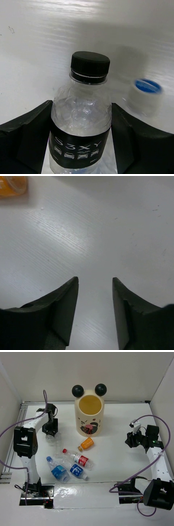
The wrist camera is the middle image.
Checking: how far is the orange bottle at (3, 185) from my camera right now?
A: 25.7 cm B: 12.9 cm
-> A
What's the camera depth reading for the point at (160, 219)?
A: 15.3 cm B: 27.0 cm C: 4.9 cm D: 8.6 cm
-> B
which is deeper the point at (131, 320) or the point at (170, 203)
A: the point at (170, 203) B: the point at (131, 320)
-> A
